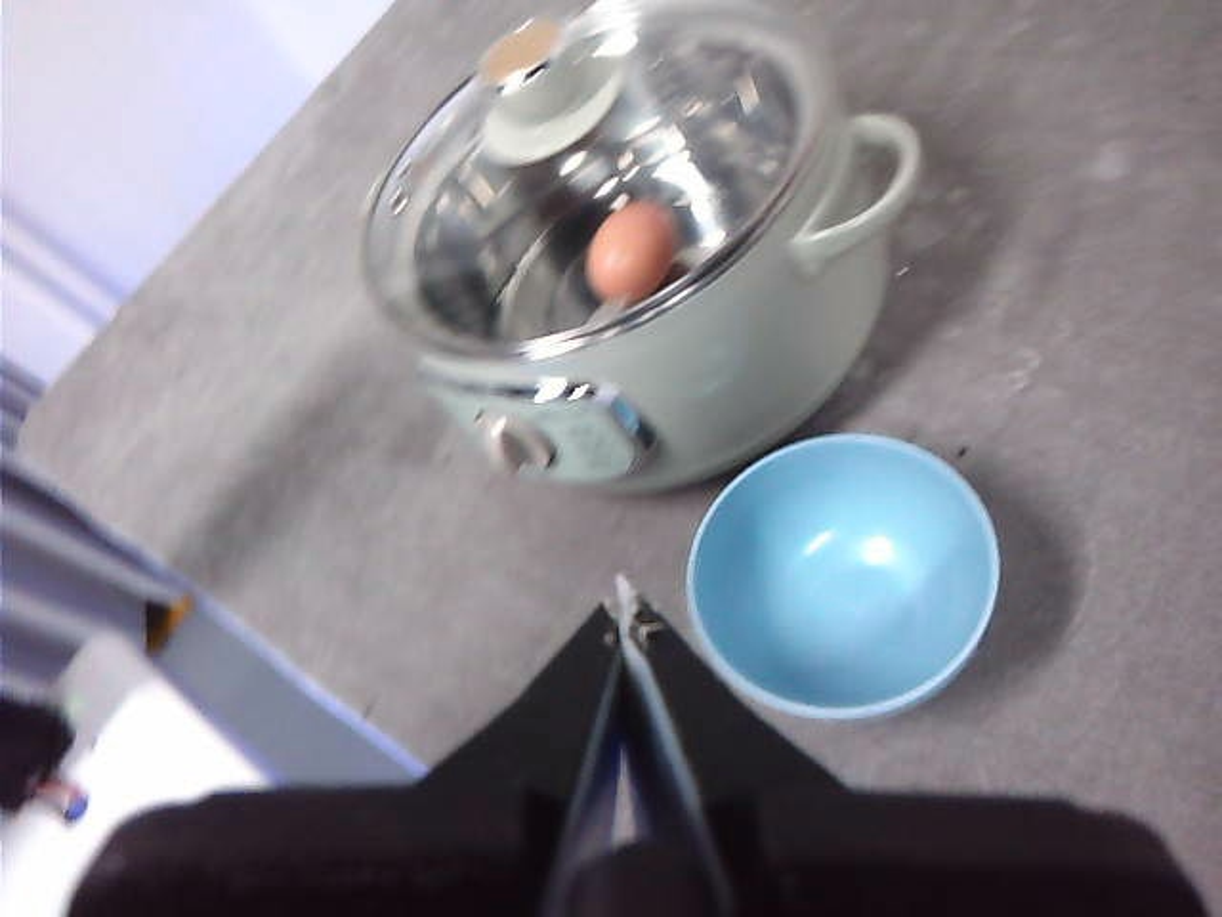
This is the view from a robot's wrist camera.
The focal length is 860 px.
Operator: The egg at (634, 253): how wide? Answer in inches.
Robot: approx. 1.7 inches
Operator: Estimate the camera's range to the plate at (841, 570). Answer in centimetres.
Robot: approx. 38.0 centimetres
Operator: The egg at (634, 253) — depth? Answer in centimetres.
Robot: approx. 43.9 centimetres
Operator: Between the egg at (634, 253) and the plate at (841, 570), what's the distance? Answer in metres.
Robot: approx. 0.188 metres
